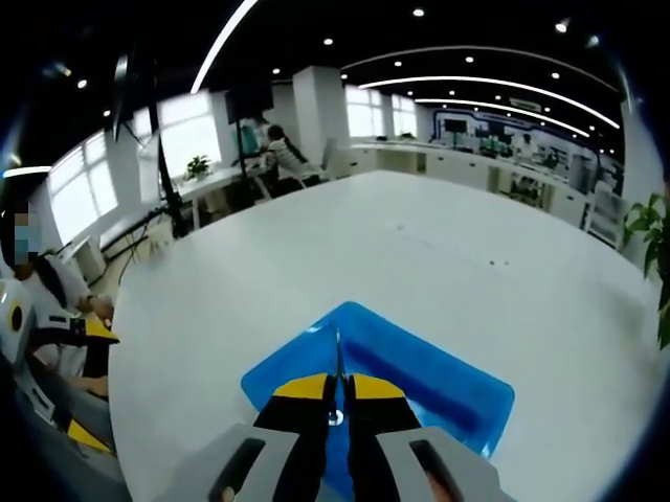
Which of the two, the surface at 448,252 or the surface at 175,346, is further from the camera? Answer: The surface at 448,252.
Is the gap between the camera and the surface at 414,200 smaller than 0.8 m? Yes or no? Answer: Yes.
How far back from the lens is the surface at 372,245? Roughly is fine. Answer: 0.39 m.
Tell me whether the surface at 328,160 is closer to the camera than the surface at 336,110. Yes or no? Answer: Yes.
